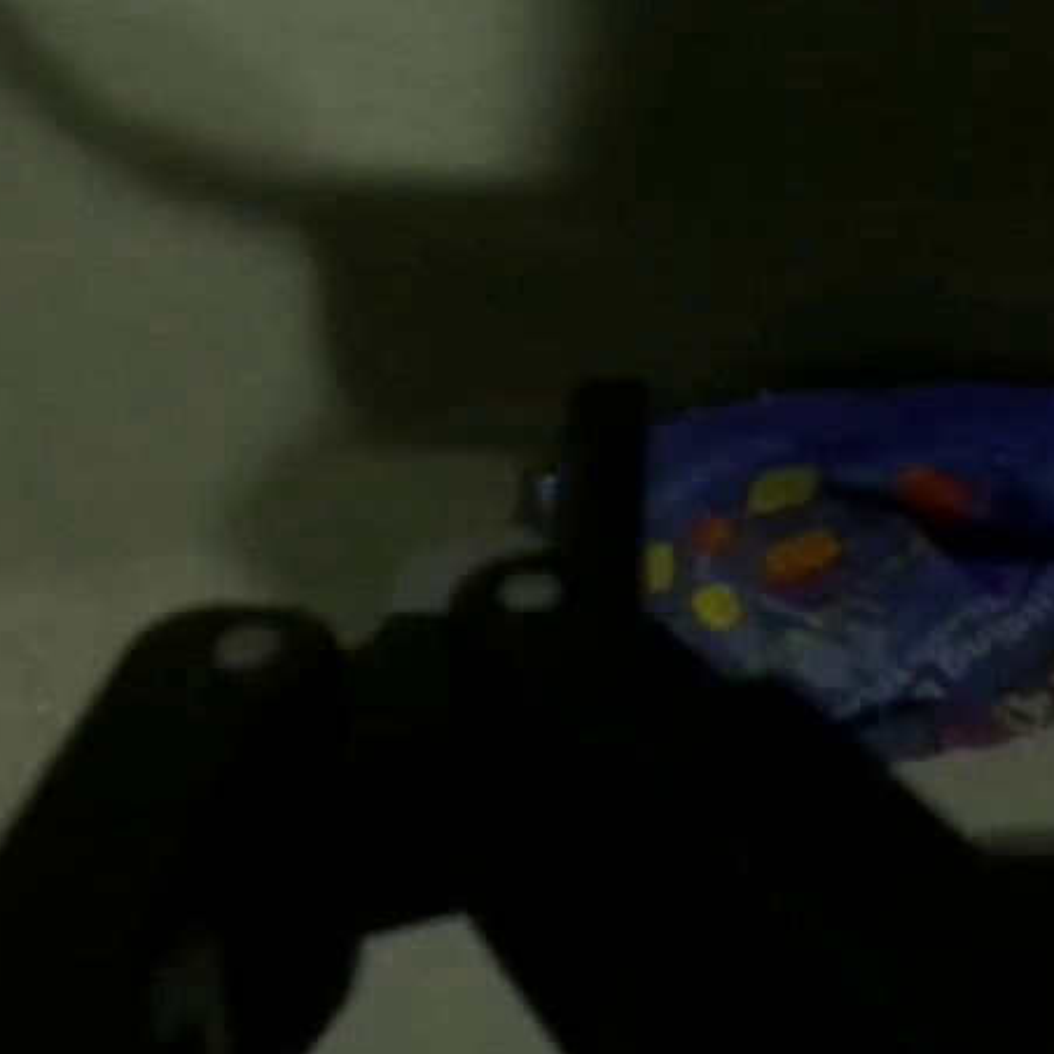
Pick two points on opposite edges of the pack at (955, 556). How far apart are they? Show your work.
True size ≈ 4.0 cm
Endpoints: (951, 380), (961, 750)
Size in the image = √((961 - 951)² + (750 - 380)²) = 370 px
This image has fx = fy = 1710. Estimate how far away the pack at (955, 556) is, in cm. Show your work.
Depth = focal length × true size / size in the image = 1710 × 4.0 / 370 = 18.5 cm
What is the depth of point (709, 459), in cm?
18.7
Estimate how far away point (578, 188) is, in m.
0.182
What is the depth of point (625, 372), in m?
0.195
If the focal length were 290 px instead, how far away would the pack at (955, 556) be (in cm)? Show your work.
Depth = focal length × true size / size in the image = 290 × 4.0 / 370 = 3.1 cm
